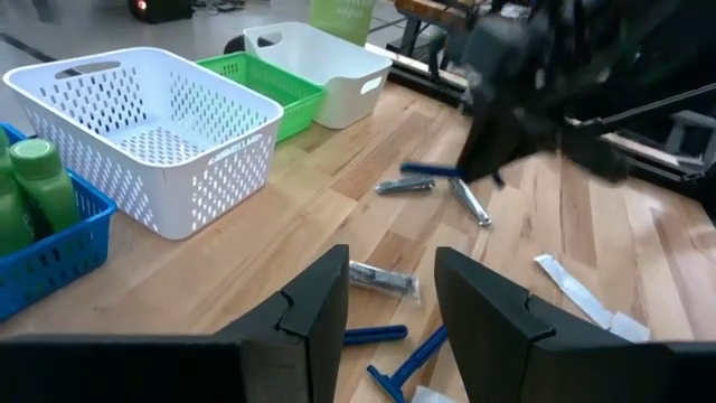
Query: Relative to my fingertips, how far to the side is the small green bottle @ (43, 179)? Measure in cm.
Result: left 20.3
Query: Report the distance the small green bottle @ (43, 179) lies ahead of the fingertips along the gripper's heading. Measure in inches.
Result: 4.4
